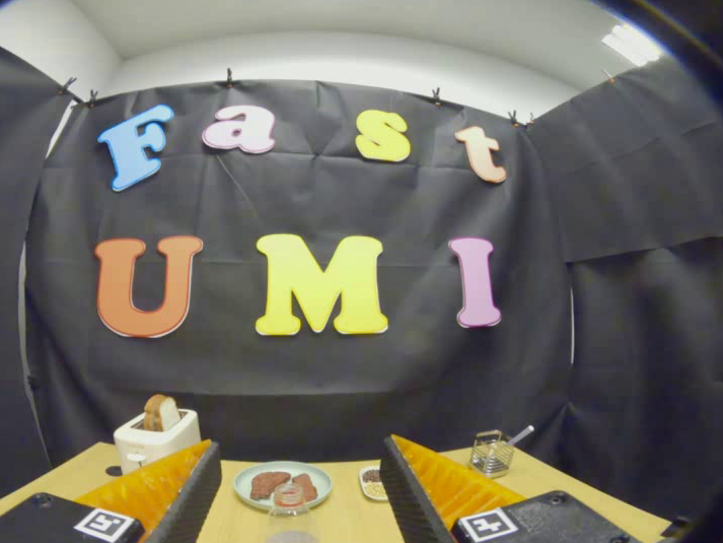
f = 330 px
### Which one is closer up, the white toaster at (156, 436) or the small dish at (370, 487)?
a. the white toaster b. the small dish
a

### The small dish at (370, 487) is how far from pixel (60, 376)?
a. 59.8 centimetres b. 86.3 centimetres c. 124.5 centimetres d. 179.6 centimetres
b

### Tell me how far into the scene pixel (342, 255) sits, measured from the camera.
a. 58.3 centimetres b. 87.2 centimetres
b

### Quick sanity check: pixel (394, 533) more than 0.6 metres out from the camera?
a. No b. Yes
a

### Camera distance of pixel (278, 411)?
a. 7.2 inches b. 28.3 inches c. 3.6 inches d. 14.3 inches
b

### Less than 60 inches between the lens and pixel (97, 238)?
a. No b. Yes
b

